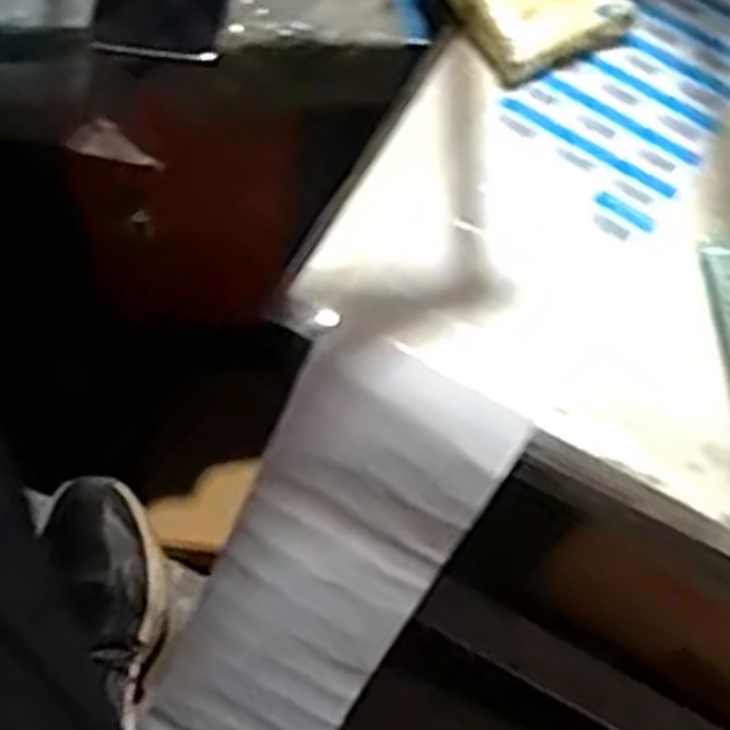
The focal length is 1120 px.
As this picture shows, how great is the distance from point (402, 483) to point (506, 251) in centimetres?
12.9

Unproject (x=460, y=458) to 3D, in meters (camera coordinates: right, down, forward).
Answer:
(0.046, 0.045, 0.551)

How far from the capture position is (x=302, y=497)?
604 millimetres

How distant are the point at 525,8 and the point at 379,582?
32.3cm

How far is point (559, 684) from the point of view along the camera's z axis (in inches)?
38.66

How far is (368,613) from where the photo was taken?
631 millimetres

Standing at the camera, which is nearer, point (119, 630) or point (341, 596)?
point (341, 596)

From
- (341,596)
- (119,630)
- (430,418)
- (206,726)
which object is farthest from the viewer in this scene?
(119,630)

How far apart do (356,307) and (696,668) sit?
0.538 m

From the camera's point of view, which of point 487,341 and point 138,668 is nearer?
point 487,341

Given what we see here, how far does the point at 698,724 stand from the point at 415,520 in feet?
1.786

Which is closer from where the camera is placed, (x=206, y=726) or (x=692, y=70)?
(x=692, y=70)

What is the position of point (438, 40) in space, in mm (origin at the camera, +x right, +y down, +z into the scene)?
(42, -185, 637)

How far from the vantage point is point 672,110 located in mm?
624

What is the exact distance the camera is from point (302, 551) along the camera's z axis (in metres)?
0.624

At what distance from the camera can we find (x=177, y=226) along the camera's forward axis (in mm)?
900

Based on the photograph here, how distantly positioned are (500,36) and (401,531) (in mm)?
271

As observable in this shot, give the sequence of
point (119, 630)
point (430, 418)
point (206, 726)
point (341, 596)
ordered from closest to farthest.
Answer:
1. point (430, 418)
2. point (341, 596)
3. point (206, 726)
4. point (119, 630)

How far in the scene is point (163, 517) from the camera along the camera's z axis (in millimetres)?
1037

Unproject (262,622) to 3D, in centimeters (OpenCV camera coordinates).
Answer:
(-6.0, 15.0, 66.5)

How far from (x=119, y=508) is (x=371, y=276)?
15.74 inches

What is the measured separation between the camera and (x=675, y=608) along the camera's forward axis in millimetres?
905

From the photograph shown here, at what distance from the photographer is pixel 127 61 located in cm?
63.9
